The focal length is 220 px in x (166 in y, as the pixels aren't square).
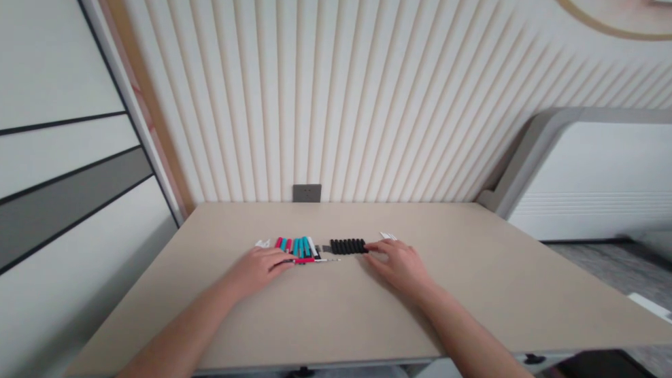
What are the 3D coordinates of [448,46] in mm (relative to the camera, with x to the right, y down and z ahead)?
(238, -405, 458)

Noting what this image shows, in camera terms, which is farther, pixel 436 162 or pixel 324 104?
pixel 436 162

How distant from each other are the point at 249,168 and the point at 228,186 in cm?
10.5

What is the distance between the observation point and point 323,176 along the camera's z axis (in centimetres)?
64.9

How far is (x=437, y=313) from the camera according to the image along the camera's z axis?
1.211 ft

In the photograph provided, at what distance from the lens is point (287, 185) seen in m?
0.65

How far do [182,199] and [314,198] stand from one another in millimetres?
417

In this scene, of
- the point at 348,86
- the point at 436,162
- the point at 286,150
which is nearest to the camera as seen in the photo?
the point at 348,86

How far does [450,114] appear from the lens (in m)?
0.58

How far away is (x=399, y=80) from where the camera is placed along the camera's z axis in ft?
1.62

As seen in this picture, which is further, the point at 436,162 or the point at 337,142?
the point at 436,162

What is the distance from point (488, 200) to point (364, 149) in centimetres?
50.2

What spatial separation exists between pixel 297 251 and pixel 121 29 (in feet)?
2.24

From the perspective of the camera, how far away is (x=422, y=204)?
80.5 cm

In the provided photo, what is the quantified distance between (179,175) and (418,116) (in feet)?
2.26

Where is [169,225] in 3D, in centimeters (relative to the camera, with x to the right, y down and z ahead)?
(-50.5, 14.8, 60.9)

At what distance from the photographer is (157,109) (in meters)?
0.42

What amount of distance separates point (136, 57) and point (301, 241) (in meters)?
0.63

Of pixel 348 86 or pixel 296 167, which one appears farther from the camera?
pixel 296 167

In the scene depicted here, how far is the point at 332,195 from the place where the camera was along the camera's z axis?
2.334ft

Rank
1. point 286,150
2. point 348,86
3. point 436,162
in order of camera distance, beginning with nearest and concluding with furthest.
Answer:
1. point 348,86
2. point 286,150
3. point 436,162

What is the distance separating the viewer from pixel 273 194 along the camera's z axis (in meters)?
0.67

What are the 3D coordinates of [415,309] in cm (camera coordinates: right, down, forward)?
(13.0, 27.0, 41.8)
